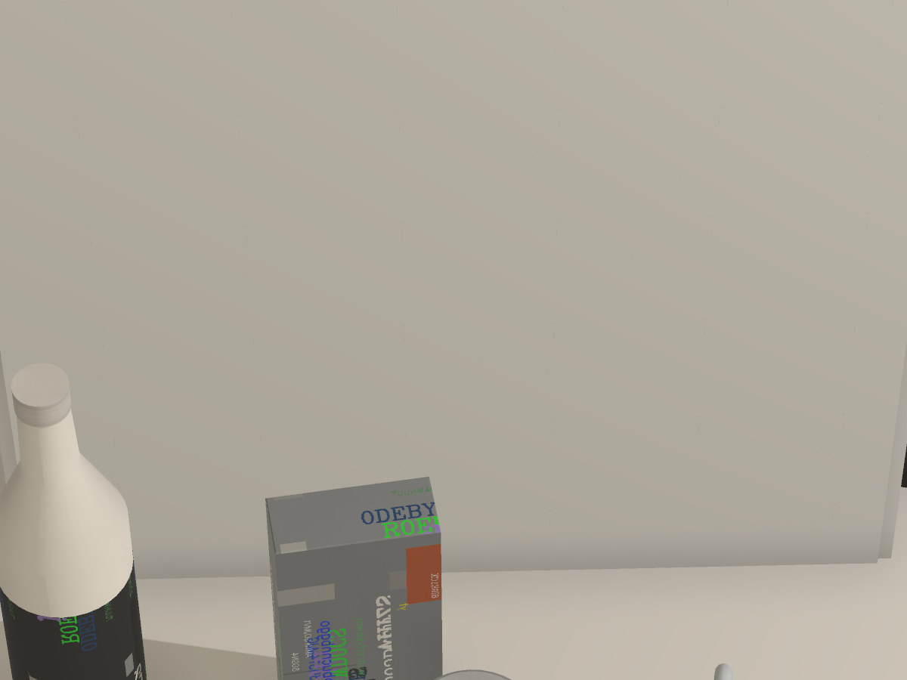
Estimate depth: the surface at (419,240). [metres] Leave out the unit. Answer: 2.00
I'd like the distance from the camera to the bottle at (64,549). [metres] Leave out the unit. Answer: 1.98
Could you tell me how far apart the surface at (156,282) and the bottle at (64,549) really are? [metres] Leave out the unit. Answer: 0.16
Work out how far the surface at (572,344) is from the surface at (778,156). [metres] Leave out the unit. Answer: 0.18
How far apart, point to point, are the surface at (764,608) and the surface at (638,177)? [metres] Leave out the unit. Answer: 0.35
